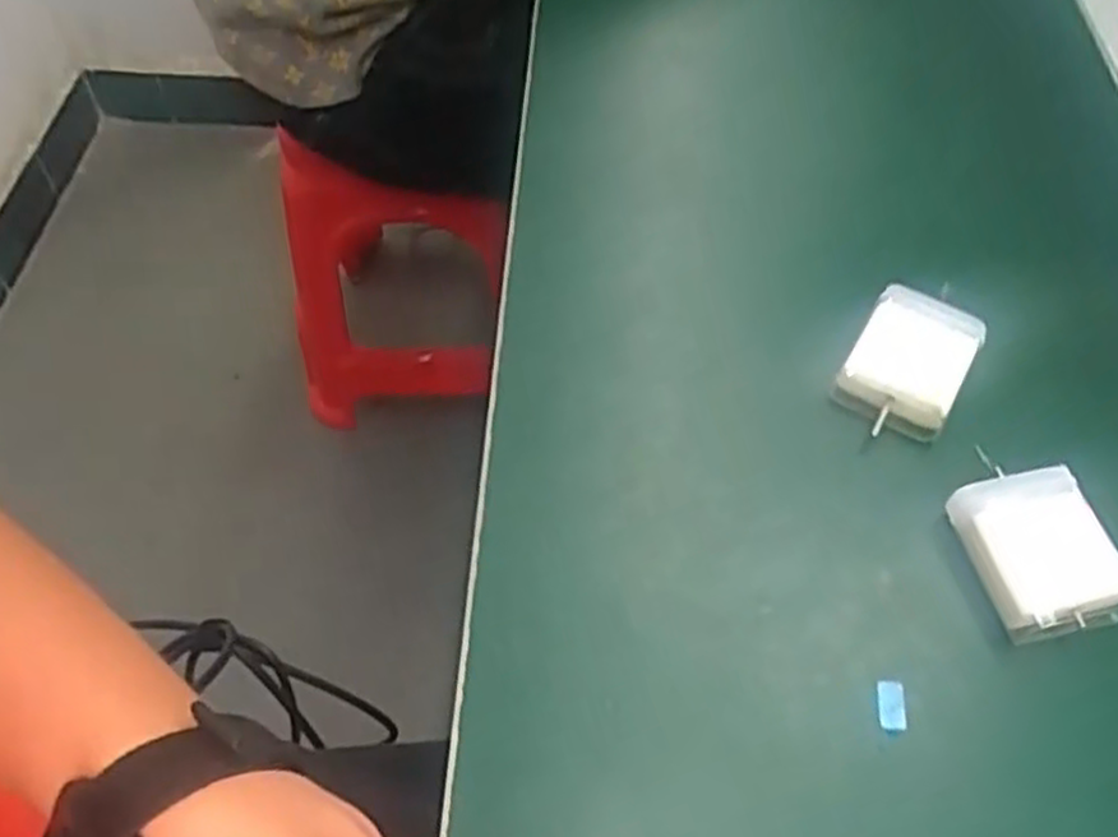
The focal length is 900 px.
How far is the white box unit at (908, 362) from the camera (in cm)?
33.7
